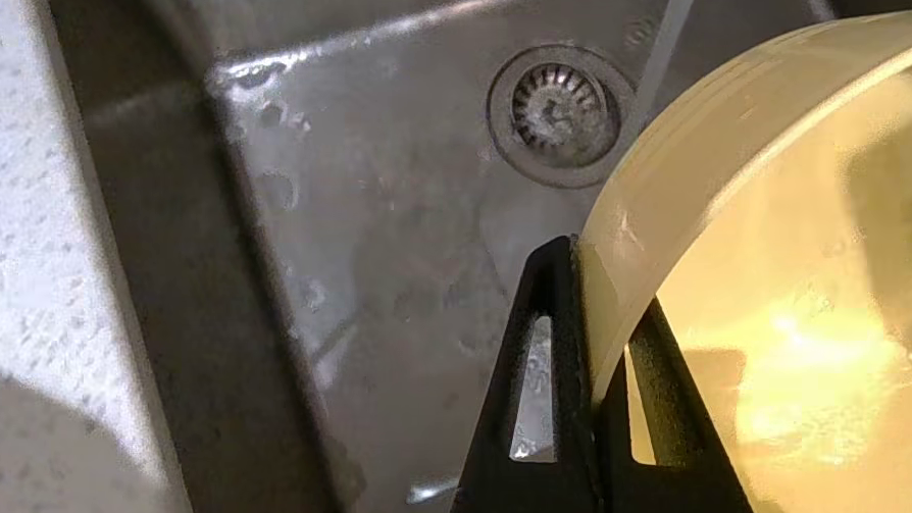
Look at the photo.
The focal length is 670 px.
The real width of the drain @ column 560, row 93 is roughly 10.2 centimetres.
